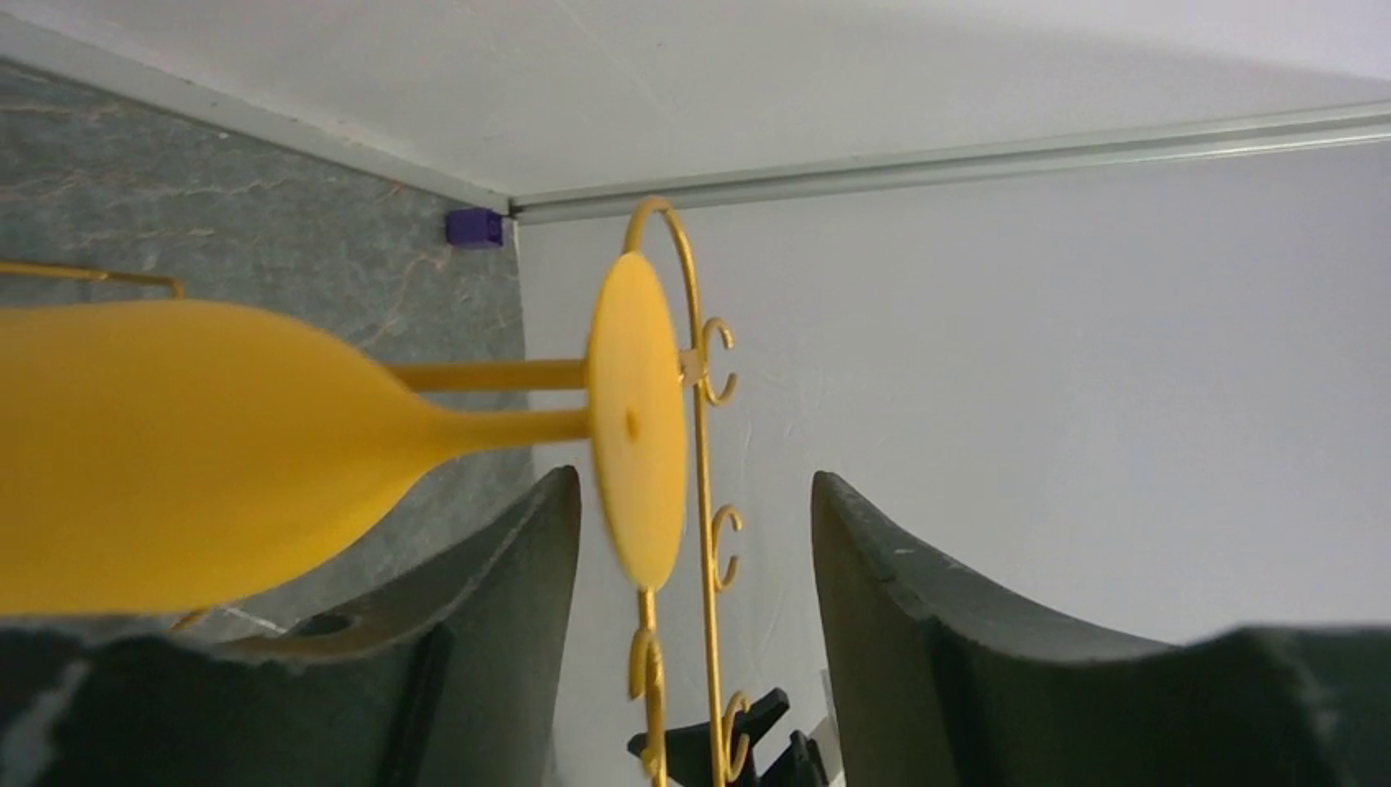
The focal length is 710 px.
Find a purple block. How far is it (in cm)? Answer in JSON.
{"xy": [471, 222], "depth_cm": 66.2}
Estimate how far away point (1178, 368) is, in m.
0.693
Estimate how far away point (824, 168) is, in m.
0.732
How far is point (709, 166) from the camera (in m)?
0.723
